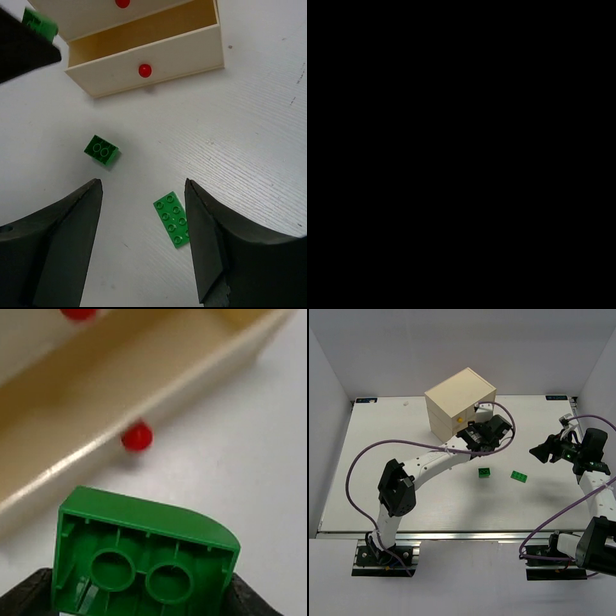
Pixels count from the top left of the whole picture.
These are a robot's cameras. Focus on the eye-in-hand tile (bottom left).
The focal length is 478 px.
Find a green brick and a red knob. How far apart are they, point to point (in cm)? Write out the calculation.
Green brick: at (145, 566), depth ≈ 13.0 cm
Red knob: at (136, 437), depth ≈ 28.2 cm
Offset in the image plane ≈ 6.5 cm
Depth offset = 28.2 - 13.0 = 15.2 cm
Distance = √(offset in the image plane² + depth offset²) = √(6.5² + 15.2²) = 16.5 cm
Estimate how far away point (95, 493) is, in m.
0.15
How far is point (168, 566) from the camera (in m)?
0.14
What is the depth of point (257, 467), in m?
0.34
